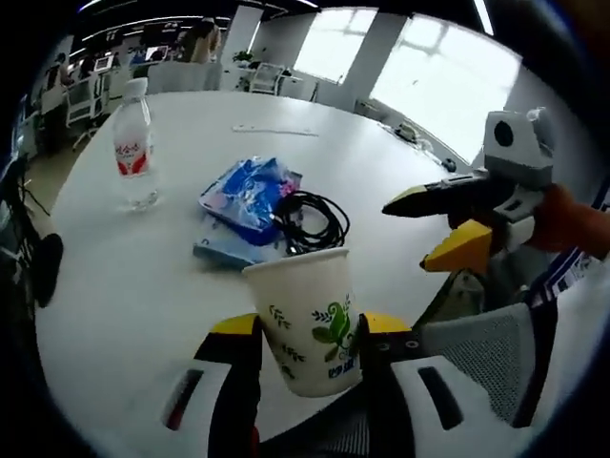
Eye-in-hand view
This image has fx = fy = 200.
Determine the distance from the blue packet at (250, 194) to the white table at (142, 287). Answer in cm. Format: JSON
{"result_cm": 18.2}
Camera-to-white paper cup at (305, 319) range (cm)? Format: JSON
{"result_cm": 8.4}
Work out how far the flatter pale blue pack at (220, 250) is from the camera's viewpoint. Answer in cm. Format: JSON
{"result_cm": 19.1}
